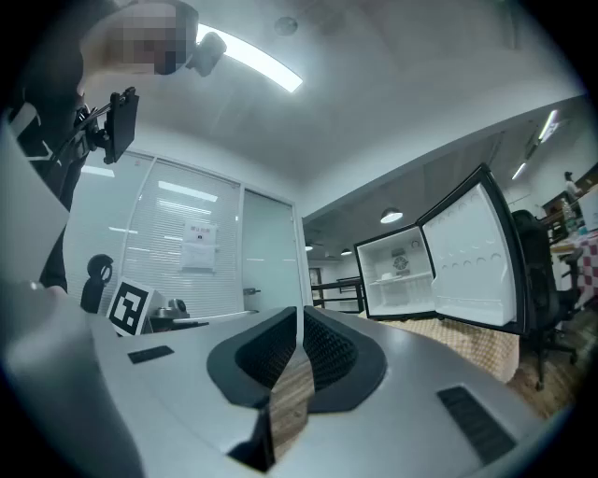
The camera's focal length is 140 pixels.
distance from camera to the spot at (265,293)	1.59 m
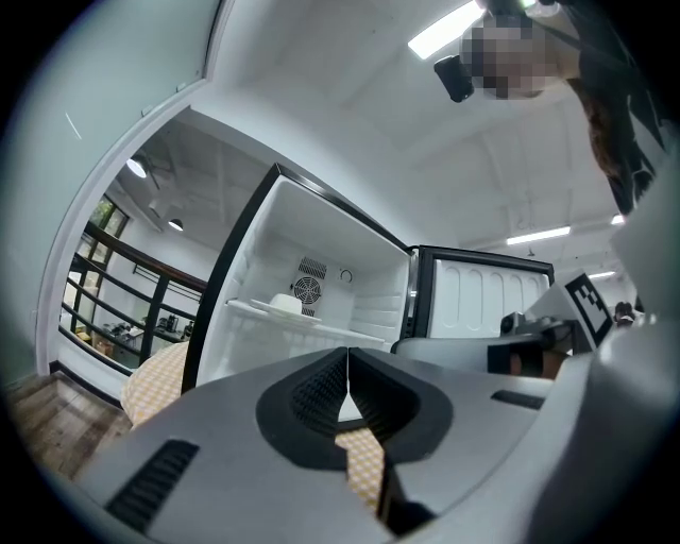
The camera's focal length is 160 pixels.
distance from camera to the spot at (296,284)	0.45 m
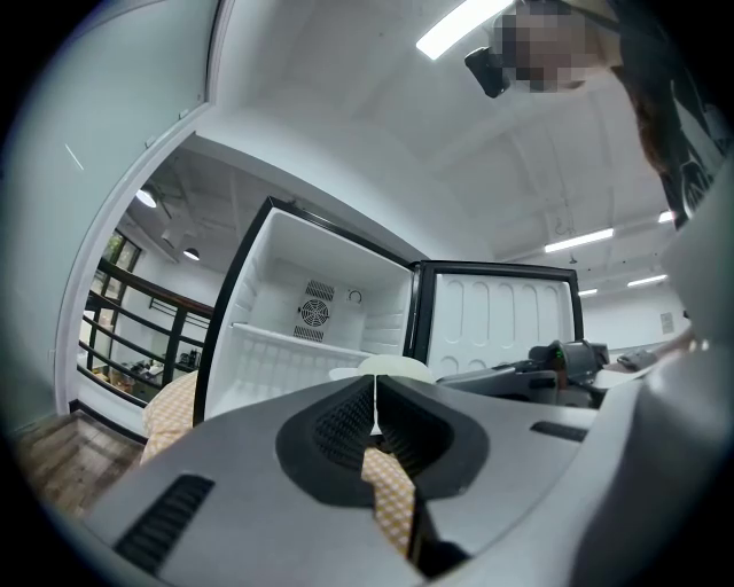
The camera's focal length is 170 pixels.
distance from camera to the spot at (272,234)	0.36 m
